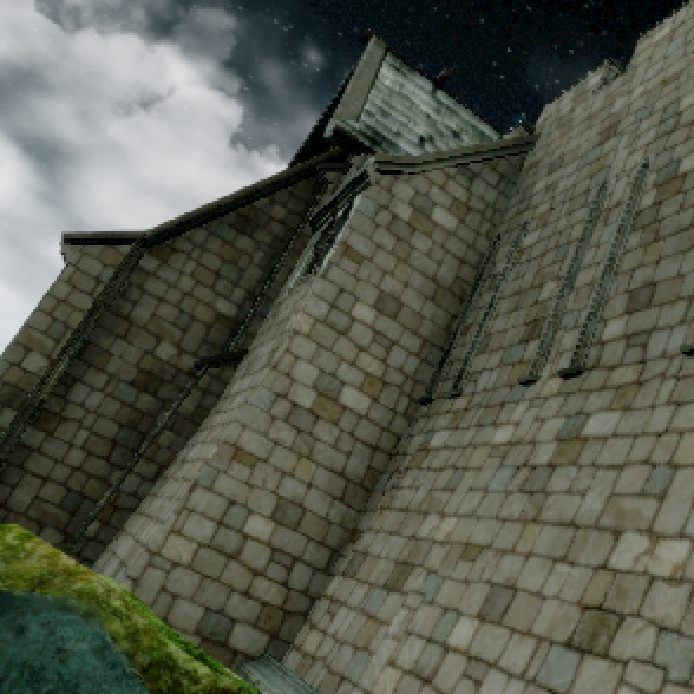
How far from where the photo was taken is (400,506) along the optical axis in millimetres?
11204

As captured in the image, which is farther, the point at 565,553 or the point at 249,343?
the point at 249,343

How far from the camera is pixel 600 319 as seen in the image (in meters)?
9.35

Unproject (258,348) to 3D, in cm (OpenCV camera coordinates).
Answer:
(-161, -4, 1511)

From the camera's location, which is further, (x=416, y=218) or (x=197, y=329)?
(x=197, y=329)

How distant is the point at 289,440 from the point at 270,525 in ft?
4.32

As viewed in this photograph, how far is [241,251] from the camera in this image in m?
17.1

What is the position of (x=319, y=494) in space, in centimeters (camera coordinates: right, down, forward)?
(-35, 229, 1257)

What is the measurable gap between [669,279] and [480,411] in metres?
3.63

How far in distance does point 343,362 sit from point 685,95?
7.02 m

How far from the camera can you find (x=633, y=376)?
8044 millimetres

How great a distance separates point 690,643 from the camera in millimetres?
5198

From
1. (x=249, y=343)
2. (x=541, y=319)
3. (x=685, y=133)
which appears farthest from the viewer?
(x=249, y=343)

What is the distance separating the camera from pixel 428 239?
14.1 m

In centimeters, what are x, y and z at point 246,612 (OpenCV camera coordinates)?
(-133, 373, 1166)

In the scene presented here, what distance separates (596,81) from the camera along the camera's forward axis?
13.8 metres

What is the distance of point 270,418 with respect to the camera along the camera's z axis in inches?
496

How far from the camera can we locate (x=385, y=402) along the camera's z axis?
1336 cm

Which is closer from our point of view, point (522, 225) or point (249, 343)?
point (522, 225)

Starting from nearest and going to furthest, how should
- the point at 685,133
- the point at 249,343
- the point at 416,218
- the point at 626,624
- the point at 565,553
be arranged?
the point at 626,624, the point at 565,553, the point at 685,133, the point at 416,218, the point at 249,343

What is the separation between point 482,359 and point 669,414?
5097 millimetres

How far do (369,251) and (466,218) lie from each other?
2.20m

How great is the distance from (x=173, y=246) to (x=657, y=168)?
10391 millimetres
